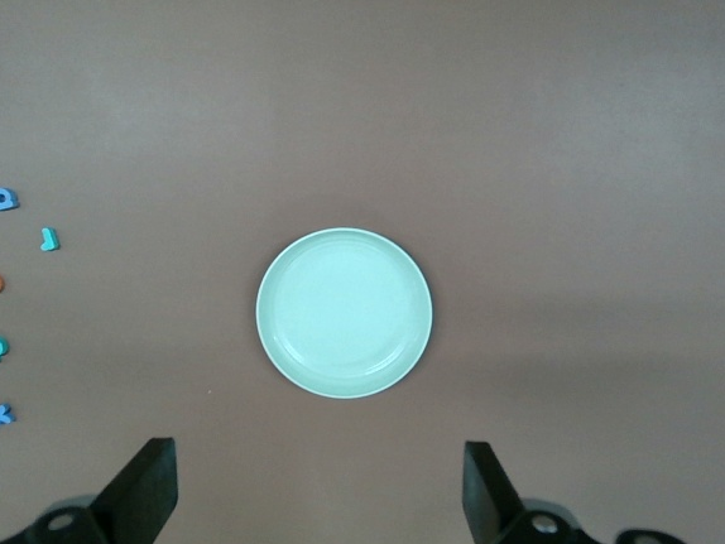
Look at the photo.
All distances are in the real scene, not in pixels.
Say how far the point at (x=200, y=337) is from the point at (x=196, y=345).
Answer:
1.1 cm
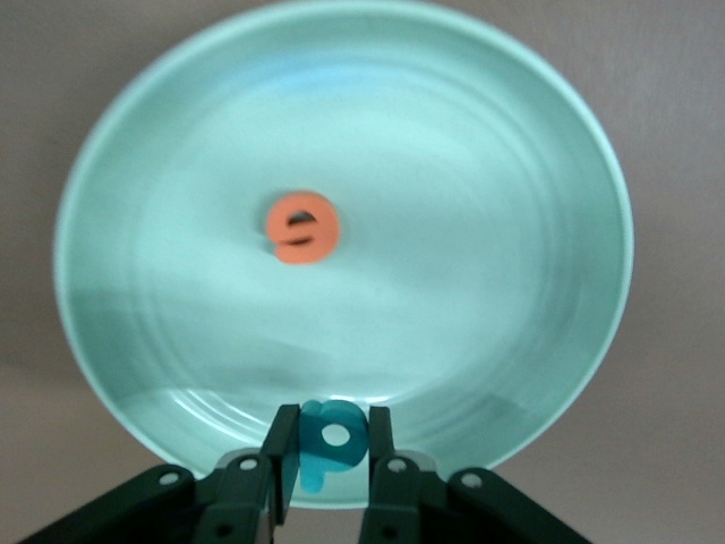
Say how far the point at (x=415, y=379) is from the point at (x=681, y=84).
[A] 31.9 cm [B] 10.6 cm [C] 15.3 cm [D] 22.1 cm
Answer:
C
